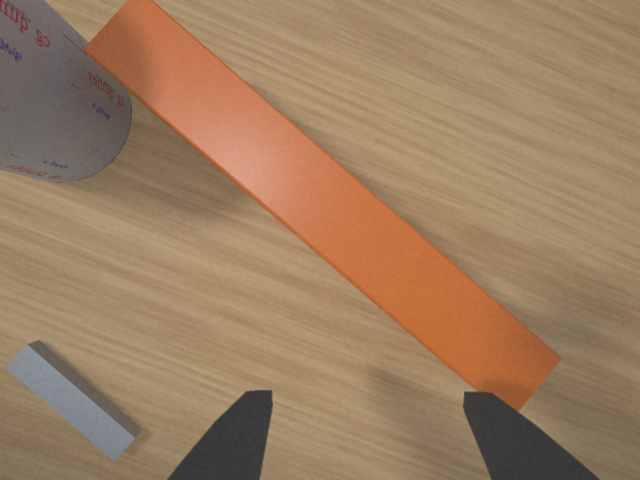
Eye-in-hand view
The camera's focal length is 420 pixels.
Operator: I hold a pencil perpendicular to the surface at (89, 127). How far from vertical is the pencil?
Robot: 90°
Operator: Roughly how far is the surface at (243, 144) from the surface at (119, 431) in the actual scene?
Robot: 147 mm
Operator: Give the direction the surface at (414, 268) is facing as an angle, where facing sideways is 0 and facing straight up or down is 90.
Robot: 90°
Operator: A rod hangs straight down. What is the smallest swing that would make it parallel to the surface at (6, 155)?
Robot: 0°
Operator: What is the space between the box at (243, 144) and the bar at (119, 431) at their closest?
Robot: 118 mm
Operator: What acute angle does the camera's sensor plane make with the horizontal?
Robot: 3°
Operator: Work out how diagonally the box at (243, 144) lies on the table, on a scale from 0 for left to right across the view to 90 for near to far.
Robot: 41°
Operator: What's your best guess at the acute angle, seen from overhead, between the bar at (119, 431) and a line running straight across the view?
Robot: 42°
